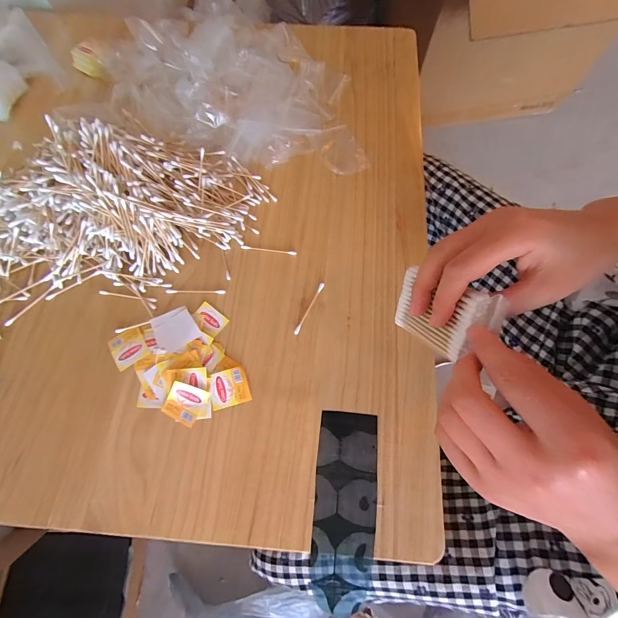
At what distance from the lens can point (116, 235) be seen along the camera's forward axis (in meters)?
0.36

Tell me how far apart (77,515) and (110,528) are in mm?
37

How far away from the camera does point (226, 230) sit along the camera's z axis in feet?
1.29

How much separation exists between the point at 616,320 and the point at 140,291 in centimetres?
52.9

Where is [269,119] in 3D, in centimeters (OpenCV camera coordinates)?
(-5.7, -27.5, 44.5)

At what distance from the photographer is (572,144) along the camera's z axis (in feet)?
4.45

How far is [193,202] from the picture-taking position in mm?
387

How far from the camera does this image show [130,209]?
1.163 feet

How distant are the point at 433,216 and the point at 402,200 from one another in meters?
0.05

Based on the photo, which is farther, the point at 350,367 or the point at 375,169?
the point at 375,169

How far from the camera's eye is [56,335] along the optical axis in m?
0.36

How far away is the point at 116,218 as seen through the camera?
352 millimetres

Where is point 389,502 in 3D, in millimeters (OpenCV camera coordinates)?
(80, 192, 305)

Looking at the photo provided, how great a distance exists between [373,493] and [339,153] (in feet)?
1.43

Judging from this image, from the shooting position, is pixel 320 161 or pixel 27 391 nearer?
pixel 27 391

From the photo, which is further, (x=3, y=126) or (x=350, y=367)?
(x=3, y=126)

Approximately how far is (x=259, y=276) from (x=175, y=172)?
6.86 inches

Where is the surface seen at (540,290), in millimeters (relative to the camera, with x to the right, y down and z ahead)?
(149, -12, 198)

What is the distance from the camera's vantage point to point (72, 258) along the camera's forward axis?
37.5 cm

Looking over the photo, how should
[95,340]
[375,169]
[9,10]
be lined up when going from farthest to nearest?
[9,10] > [375,169] > [95,340]

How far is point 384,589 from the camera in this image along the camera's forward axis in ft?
1.01

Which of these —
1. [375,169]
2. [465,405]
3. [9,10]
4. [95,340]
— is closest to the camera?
[465,405]

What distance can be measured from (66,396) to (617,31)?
187.9 centimetres
